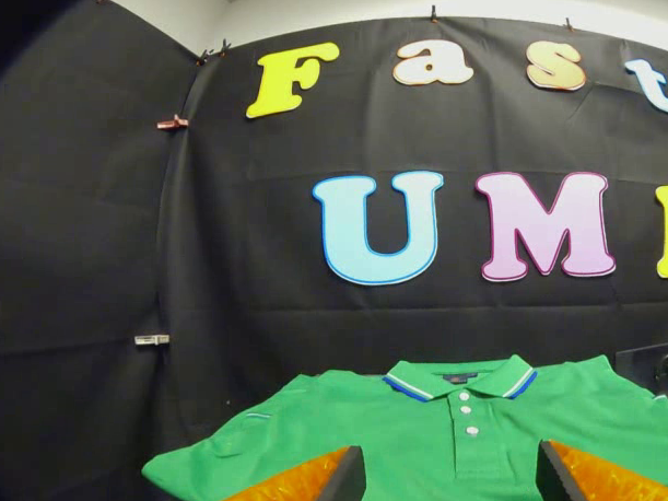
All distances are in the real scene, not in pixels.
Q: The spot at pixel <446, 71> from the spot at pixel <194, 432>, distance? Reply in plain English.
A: Straight-line distance, the spot at pixel <446, 71> to the spot at pixel <194, 432>: 1364 mm.
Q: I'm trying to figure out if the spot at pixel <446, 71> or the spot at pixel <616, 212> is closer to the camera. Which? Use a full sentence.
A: The nearer to the camera, of the spot at pixel <446, 71> and the spot at pixel <616, 212>, is the spot at pixel <616, 212>.
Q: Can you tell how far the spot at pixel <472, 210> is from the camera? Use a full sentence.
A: The range from the camera to the spot at pixel <472, 210> is 802 mm.
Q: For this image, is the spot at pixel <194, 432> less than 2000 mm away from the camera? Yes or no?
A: Yes.
